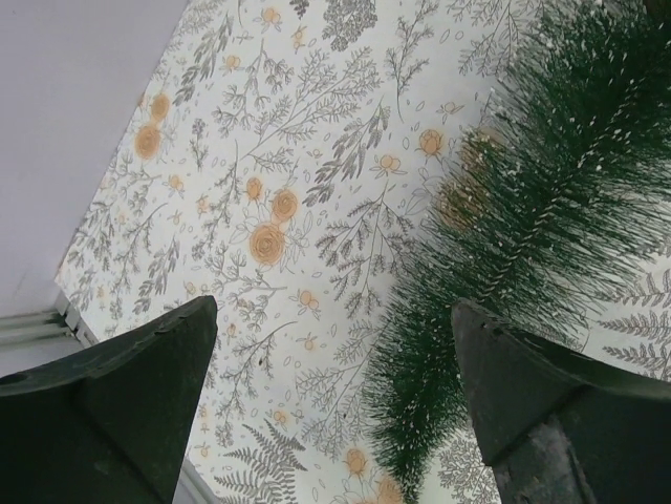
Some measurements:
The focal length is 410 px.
(1) Which object has the greater depth, pixel (608, 211) or pixel (122, 46)?
Solution: I'd go with pixel (122, 46).
(2) In this image, which is closer: pixel (446, 30) or pixel (64, 78)?
Solution: Closer: pixel (446, 30)
(3) Looking at this photo, would you say pixel (468, 337) is nearer to the camera than pixel (293, 254)? (yes/no)
Solution: yes
(4) Estimate how far from the lens pixel (349, 86) is. [centimetres]
Solution: It's roughly 35.5 cm from the lens.
